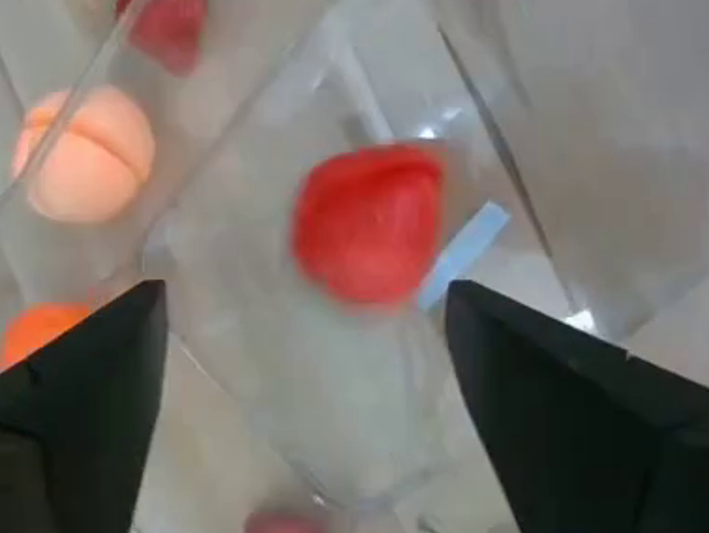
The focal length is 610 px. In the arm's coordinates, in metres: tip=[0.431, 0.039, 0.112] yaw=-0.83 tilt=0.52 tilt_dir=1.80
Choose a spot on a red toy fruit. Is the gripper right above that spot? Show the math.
Red toy fruit: pixel (368, 224)
Spot straight below the gripper: (425, 237)
Error right in the image ≈ -0.015 m
Error up in the image ≈ 0.004 m
Image right, in the arm's axes = (cos(yaw), sin(yaw)) = (cos(-0.83), sin(-0.83)) = (0.675, -0.738)
Image up, in the arm's axes = (-sin(yaw), cos(yaw)) = (0.738, 0.675)
Move = error right · image right + error up · image up = -0.015 · (0.675, -0.738) + 0.004 · (0.738, 0.675) = (-0.007, 0.014) m
New position = tip + move = (0.431, 0.039) + (-0.007, 0.014) = (0.424, 0.053) m
Length of the move = √((-0.007)² + 0.014²) = 0.016 m
Lined up (within 0.02 m)? 0.016 < 0.02, so yes
